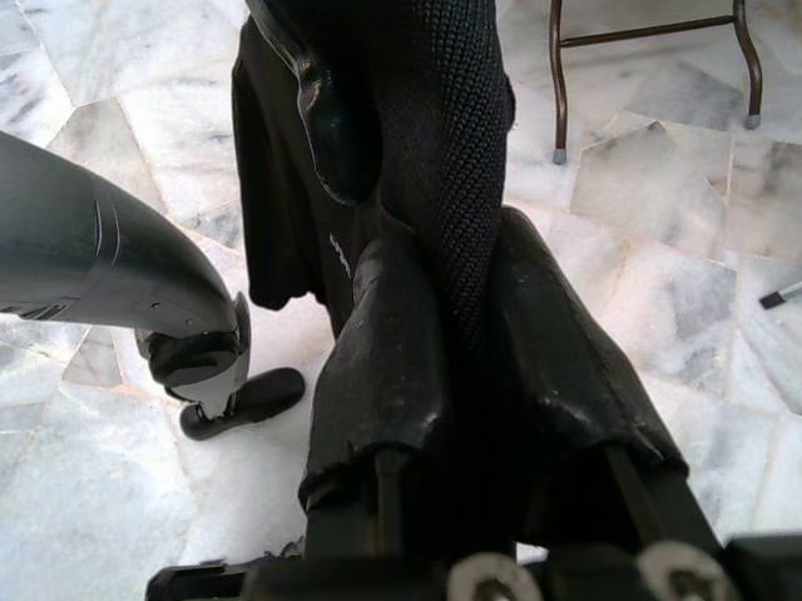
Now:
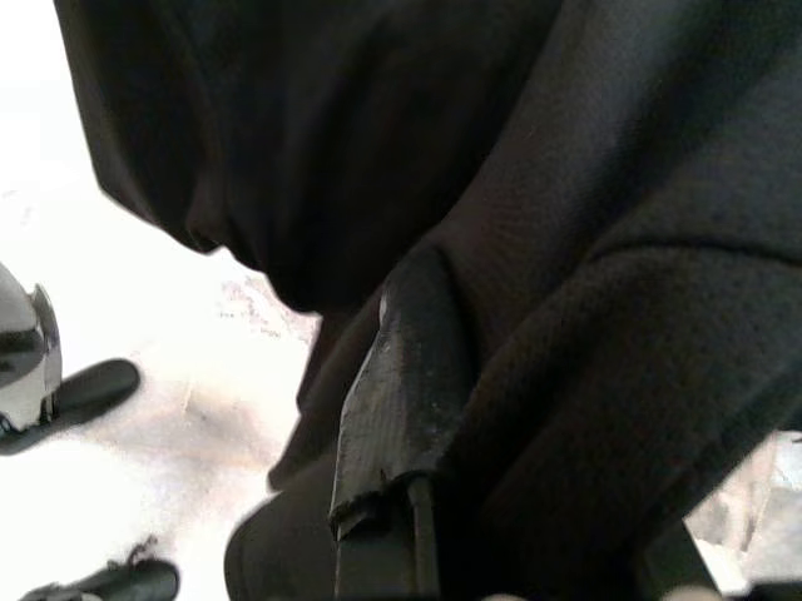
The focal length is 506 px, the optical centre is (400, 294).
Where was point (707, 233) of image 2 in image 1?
moved
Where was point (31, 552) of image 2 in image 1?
[211, 527]
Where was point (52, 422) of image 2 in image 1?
[233, 417]
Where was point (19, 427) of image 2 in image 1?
[209, 417]
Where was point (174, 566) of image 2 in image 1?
hidden
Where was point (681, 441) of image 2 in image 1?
on the gripper
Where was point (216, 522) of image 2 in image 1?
hidden
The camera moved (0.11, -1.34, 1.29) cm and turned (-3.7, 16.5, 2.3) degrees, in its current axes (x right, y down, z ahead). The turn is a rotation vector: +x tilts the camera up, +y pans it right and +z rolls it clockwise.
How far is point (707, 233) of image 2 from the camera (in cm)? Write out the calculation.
Match in image 1: it moved, so can't triangulate
Depth by eye ≈ 7.6 cm
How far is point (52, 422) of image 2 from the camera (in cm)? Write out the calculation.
Match in image 1: (233, 417)
Lens distortion: small
With the camera's turn undone = (233, 417) rotated by (3.7, -16.5, -2.3) degrees = (59, 409)
Parallax in y = 409 - 422 = -13 px
Pixels from centre = 409 - 294 = 115 px
Depth = (focal length · move down - pixels from centre · move ahead) / parallax = (506 · (-1.34) - 115 · 1.29) / (-13) = (-678.04 - 148.35) / (-13) = -826.39 / (-13) = 63.6 cm
